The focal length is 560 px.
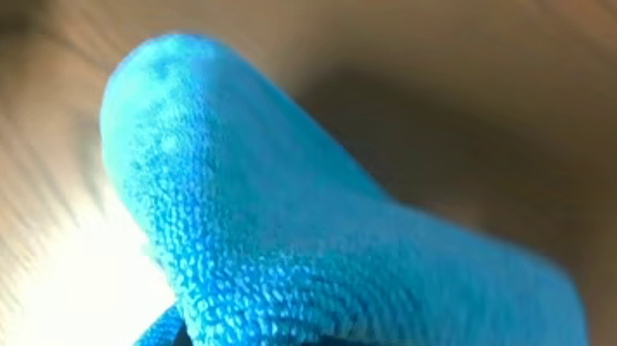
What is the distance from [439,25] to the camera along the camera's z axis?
1.025 ft

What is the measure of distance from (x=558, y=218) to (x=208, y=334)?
0.842ft

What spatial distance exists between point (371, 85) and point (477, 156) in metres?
0.066

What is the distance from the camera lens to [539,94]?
0.987ft

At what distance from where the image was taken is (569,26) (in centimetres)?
30.1

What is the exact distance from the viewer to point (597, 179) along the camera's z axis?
294 mm

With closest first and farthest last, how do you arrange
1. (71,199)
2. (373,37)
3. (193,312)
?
(193,312) → (373,37) → (71,199)

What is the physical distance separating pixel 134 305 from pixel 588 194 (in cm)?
24.8

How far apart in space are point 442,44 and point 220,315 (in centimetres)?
26.3

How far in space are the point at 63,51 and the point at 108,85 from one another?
0.045 m

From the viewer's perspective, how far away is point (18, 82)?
0.355 meters

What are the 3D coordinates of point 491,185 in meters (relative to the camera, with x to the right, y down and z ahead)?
(0.091, 0.006, 0.301)

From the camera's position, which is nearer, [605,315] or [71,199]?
[605,315]

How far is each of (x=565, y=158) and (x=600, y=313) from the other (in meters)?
0.074

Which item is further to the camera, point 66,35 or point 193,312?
point 66,35

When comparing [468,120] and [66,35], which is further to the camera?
[66,35]

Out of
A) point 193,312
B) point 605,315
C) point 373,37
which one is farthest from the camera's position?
point 373,37

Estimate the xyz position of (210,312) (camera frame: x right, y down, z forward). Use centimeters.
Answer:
(-1.4, 1.9, 7.9)

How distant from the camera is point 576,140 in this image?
0.297m

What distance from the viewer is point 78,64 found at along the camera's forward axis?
348 millimetres

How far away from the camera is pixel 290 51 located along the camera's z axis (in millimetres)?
325

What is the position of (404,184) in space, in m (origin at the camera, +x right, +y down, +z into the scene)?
(0.049, 0.005, 0.308)

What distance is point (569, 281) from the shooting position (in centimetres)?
29.1
